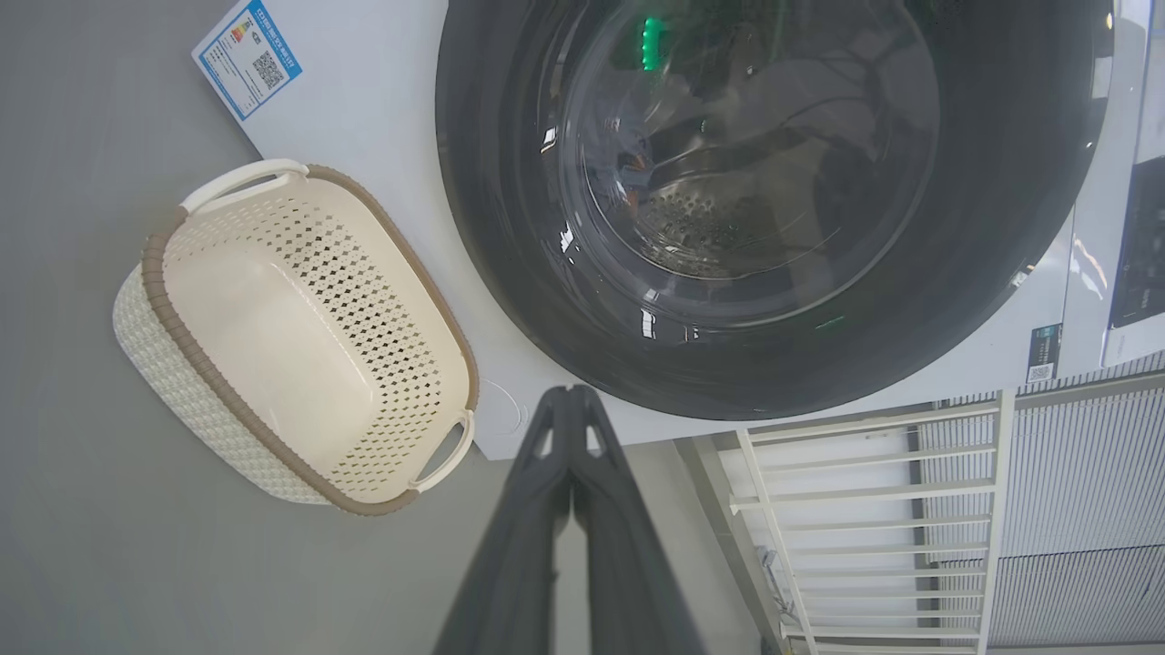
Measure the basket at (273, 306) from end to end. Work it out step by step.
Actual size ≈ 27.8 cm
Opposite edges: (188, 197), (419, 493)
Size in the image = √((419 − 188)² + (493 − 197)²) = 375 px
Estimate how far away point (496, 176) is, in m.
0.372
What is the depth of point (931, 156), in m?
0.309
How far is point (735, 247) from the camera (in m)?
0.409
